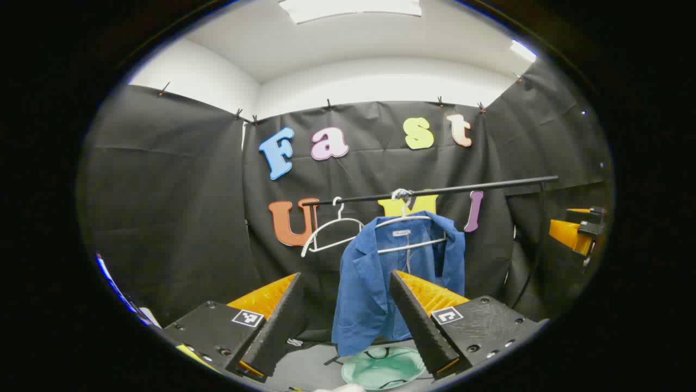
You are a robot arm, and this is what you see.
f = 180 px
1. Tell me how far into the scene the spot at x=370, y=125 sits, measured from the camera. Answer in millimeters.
953
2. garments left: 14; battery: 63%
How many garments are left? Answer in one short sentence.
There are 14 garments left.
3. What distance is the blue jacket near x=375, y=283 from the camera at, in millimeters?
414
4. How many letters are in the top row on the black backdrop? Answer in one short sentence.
There are four letters in the top row.
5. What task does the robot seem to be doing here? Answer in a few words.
Hanging up clothes
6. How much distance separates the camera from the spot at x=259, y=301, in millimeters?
90
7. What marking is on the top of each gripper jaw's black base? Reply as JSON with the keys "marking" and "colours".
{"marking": "square fiducial tag", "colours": ["black", "white"]}
